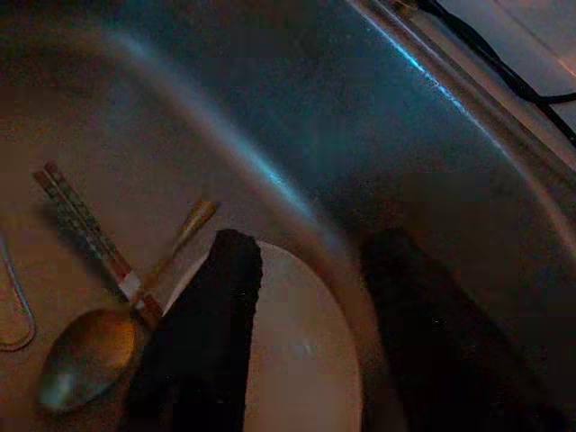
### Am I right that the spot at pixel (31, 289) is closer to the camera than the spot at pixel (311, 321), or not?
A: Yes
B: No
A: Yes

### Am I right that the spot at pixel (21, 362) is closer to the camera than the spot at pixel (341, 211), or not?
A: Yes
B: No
A: Yes

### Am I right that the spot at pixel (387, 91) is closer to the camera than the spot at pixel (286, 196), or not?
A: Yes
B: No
A: Yes

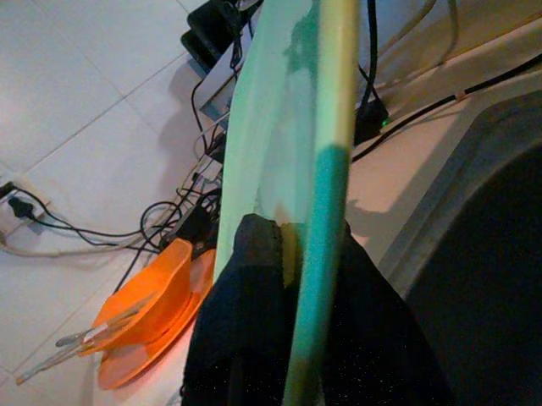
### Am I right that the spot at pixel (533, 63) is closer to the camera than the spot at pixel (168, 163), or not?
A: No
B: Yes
B: Yes

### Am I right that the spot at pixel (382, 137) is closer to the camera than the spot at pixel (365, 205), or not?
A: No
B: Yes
A: No

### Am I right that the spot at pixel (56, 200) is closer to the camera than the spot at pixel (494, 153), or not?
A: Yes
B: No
B: No

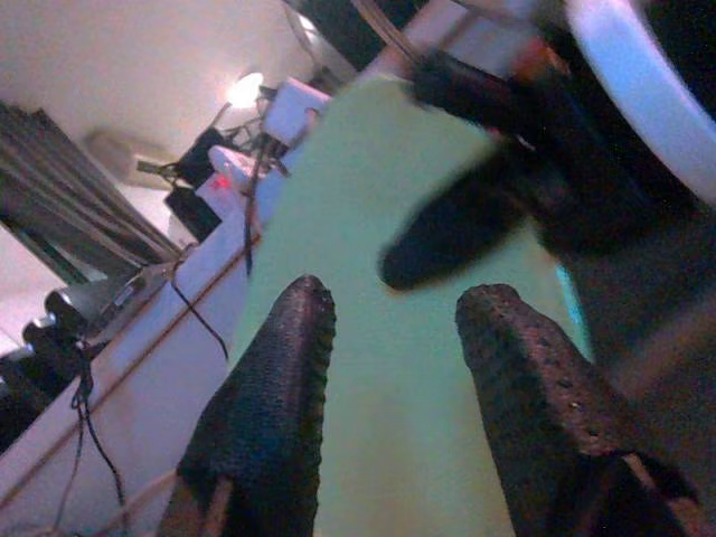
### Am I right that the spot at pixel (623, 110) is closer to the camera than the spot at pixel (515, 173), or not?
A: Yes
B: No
A: Yes

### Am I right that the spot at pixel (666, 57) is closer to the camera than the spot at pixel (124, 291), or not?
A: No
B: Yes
B: Yes

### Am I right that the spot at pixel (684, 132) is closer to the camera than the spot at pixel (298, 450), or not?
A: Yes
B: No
B: No

